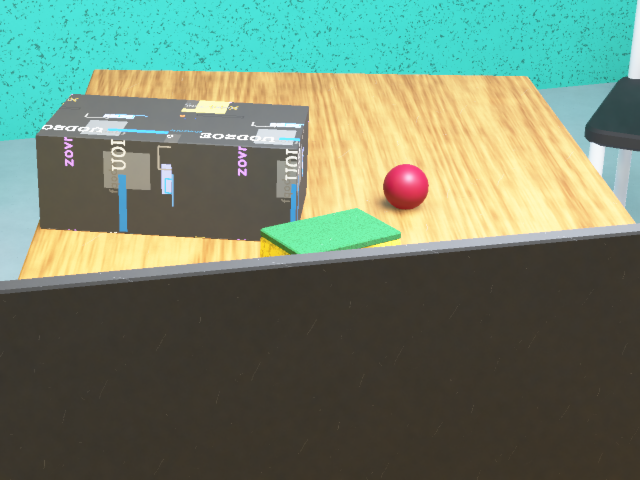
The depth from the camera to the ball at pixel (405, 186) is 114.6 centimeters.
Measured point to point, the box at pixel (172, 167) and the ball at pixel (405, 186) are 20.5 centimeters apart.
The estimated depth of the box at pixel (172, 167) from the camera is 107.3 centimeters.
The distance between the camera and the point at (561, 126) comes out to 140.9 centimeters.
